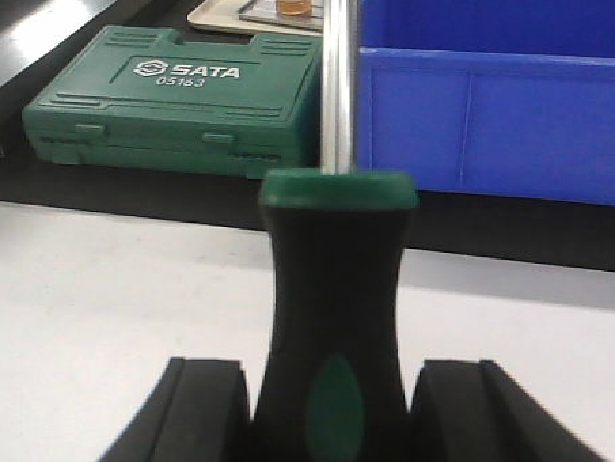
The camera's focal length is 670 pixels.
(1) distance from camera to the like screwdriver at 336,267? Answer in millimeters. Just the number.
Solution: 98
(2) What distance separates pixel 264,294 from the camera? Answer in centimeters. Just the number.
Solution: 70.4
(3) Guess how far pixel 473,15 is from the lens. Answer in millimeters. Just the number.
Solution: 936
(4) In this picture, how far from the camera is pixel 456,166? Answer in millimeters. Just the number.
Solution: 725
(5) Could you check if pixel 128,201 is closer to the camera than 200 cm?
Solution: Yes.
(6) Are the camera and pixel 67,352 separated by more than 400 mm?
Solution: Yes.
